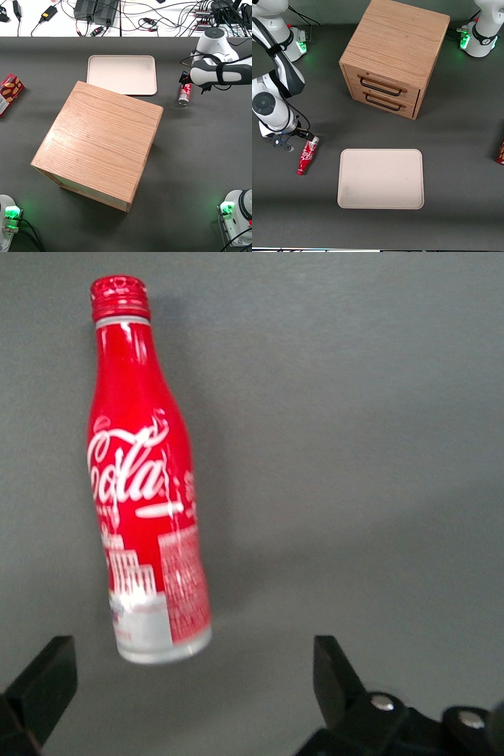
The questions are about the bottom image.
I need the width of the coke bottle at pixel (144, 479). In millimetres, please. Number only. 49
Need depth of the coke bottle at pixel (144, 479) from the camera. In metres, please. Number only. 0.183
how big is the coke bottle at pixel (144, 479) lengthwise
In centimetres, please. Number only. 18.2
